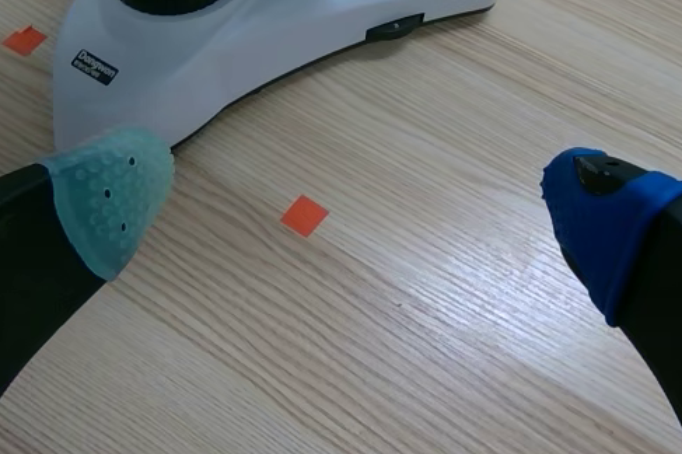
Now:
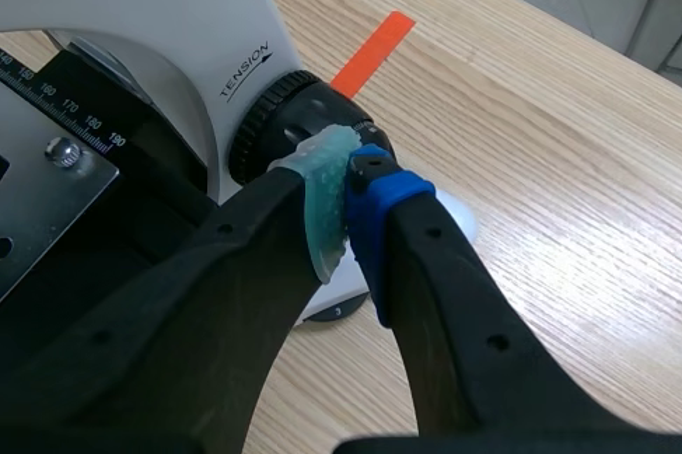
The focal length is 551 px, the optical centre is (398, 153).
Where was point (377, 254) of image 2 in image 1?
on the gripper
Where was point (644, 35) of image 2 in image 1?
hidden
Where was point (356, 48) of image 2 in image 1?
out of view
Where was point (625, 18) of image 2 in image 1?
hidden
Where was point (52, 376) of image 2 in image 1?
on the gripper
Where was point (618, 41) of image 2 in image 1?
hidden
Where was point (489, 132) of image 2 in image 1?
out of view
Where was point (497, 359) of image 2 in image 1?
on the gripper
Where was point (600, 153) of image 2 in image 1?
out of view
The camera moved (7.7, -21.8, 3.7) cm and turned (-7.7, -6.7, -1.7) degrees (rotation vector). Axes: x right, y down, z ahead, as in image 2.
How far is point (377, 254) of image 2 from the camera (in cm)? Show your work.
Match in image 1: it moves with the camera, so can't triangulate
Estimated depth ≈ 10.6 cm
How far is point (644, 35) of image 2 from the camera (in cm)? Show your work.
Match in image 1: hidden, so can't triangulate
Estimated depth ≈ 129.5 cm
